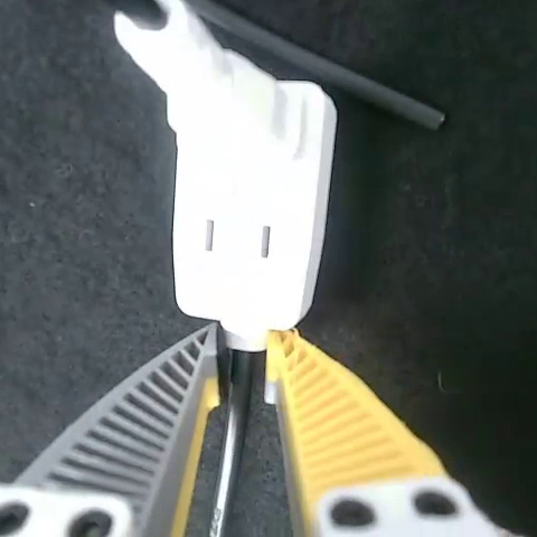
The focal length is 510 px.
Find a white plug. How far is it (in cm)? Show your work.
Position in the image: (253, 133)
Edges: (175, 183), (332, 147)
Apparent span = √((332 - 175)² + (183 - 147)²) = 161 px
True span ≈ 3.3 cm
Depth = focal length × true span / apparent span = 510 × 3.3 / 161 = 10.5 cm
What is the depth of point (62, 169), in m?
0.13
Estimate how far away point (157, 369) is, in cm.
10.5
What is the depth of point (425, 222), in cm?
12.2
